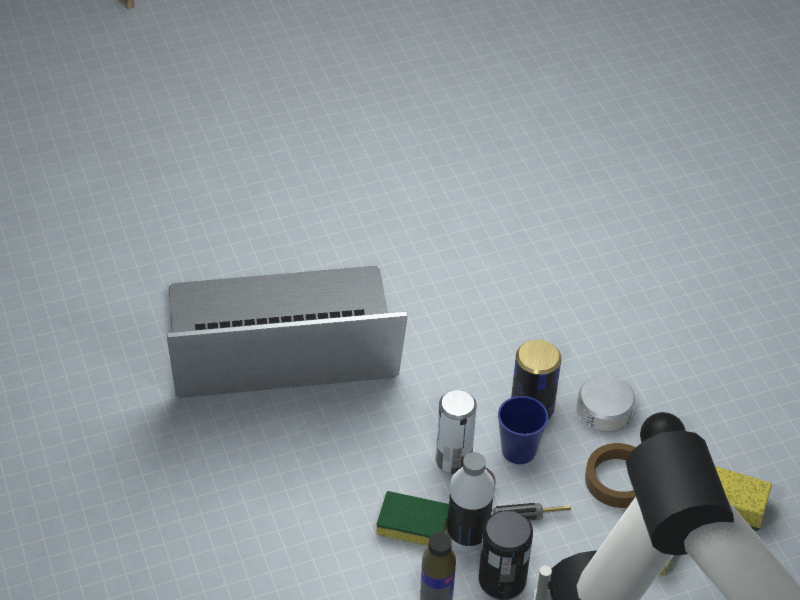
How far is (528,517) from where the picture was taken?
93.11 inches

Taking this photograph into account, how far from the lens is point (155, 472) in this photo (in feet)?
7.95

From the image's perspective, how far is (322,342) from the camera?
240.2 centimetres

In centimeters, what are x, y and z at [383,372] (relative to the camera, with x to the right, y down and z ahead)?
(-2.5, 10.9, 252.7)

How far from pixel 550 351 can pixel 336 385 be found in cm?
33.6

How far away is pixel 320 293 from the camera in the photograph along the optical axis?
8.690 ft

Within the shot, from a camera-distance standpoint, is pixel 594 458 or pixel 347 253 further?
pixel 347 253

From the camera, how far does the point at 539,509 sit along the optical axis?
236.6 centimetres

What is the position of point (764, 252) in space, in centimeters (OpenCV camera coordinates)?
(59.5, -7.8, 274.7)

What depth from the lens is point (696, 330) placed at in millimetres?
2629

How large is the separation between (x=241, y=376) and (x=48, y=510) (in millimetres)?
336

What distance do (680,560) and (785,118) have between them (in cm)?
97.5

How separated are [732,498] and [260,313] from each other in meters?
0.77

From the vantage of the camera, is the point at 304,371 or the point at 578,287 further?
the point at 578,287

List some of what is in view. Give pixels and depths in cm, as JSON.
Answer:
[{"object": "cup", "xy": [521, 428], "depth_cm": 246.3}]

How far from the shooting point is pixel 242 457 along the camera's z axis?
8.017ft

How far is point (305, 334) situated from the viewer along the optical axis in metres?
2.37

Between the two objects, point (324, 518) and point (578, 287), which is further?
point (578, 287)
